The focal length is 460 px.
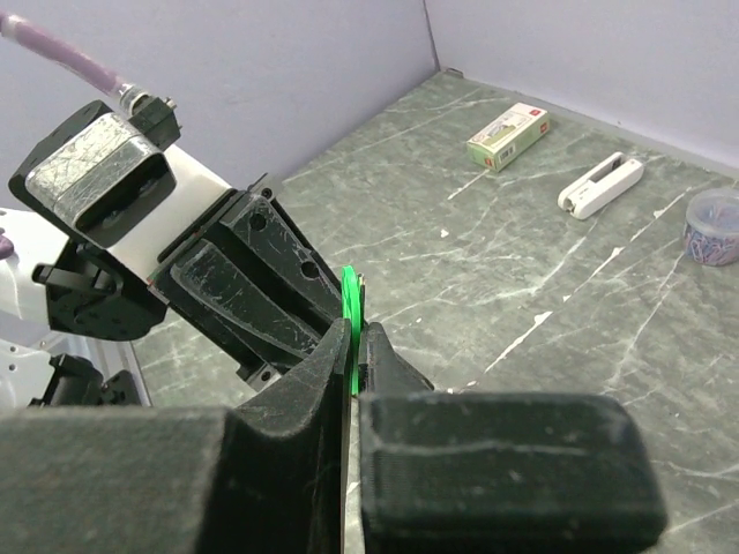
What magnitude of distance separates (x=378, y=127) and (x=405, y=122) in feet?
0.170

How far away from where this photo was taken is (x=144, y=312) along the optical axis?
0.998 ft

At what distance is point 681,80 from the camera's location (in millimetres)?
531

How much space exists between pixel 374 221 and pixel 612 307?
33.4 cm

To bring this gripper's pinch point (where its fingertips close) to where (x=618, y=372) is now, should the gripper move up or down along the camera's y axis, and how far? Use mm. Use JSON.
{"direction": "down", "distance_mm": 77}

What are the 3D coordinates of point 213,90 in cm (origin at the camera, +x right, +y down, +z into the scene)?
(-24.9, -27.6, 68.0)

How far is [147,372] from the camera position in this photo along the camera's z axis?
620 millimetres

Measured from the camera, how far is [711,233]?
0.440 metres

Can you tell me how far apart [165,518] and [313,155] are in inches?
33.34

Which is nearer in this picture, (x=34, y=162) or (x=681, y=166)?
(x=34, y=162)

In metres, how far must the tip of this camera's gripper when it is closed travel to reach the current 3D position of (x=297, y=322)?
0.069

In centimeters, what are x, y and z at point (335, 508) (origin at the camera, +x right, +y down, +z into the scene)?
(-0.7, 3.6, 6.9)

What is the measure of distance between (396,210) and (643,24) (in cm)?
37.3

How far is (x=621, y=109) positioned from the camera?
62.5 cm

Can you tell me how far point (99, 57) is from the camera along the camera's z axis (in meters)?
0.579

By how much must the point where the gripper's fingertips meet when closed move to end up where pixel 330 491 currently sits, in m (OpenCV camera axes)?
(-0.004, 0.014, -0.086)

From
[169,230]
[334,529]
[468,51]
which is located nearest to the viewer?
[334,529]

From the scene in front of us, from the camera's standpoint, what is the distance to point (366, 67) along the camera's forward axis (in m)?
0.808

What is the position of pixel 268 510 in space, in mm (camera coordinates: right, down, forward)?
(-10, 21, 40)

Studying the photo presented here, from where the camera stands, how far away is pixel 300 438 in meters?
0.043

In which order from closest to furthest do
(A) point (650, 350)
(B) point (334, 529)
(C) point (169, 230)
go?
1. (B) point (334, 529)
2. (C) point (169, 230)
3. (A) point (650, 350)

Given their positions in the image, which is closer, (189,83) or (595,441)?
(595,441)

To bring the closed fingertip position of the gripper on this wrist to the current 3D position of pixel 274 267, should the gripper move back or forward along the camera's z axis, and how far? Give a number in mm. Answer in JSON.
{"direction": "forward", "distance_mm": 57}

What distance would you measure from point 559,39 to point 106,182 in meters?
0.658

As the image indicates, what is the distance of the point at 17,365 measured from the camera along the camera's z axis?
0.431m

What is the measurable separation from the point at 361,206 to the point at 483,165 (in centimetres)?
18.8

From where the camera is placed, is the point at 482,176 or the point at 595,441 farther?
the point at 482,176
